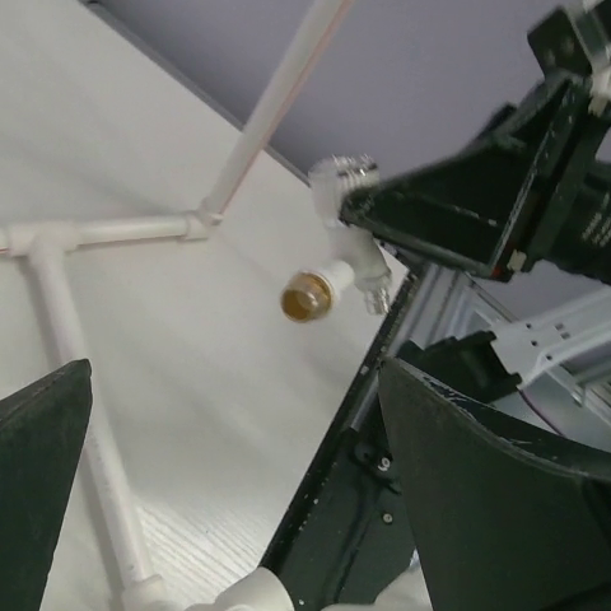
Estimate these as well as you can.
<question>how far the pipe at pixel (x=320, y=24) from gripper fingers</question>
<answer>Something like 33.6 cm.</answer>
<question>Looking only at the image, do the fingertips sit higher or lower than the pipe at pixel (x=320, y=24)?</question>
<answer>The fingertips are lower in the image.</answer>
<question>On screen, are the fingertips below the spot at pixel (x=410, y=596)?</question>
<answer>No.</answer>
